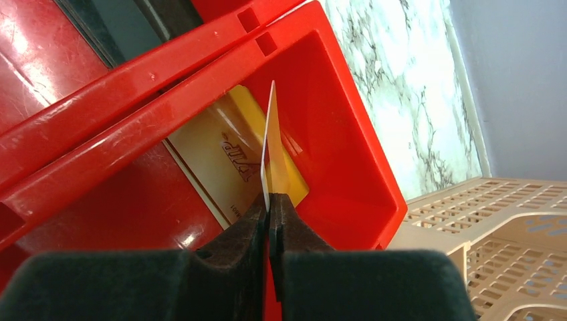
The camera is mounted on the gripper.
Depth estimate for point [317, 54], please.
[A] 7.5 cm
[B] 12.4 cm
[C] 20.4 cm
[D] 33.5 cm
[B]

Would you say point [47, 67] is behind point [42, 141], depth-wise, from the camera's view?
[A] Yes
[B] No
[A]

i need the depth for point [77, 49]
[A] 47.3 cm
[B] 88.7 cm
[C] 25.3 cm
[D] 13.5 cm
[D]

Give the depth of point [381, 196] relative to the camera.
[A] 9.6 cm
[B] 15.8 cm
[B]

